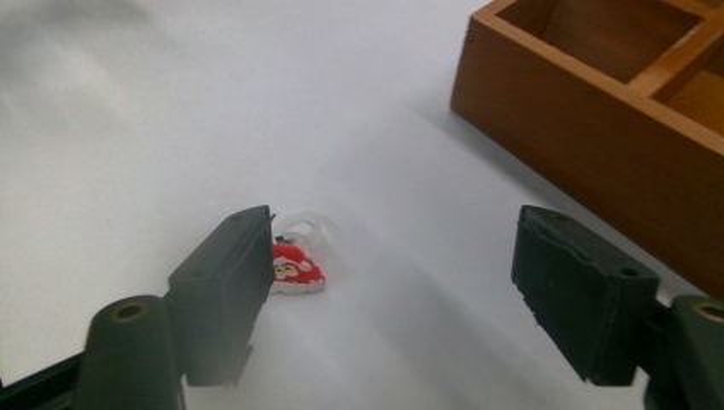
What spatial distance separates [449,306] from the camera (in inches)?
5.43

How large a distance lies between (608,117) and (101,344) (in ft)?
0.49

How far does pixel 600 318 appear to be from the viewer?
0.07 meters

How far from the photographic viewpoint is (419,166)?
0.17 metres

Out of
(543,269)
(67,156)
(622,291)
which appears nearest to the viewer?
(622,291)

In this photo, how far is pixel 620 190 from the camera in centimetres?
13.7

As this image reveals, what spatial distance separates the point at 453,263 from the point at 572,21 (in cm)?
12.8

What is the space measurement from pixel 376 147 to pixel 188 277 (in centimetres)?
12.6

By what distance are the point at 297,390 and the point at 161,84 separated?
184 mm

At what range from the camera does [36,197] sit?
0.17 m

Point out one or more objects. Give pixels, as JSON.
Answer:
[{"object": "ring", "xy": [296, 270]}]

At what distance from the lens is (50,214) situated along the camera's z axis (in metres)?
0.17

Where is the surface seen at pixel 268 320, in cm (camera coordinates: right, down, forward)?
(-3.5, 4.4, 13.9)

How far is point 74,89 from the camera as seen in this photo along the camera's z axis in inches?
8.47

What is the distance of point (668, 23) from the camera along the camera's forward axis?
0.477ft

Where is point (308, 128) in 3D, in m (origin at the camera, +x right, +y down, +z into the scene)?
(-0.027, -0.038, 0.188)

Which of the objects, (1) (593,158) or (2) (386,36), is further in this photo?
(2) (386,36)

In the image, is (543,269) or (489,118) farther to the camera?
(489,118)
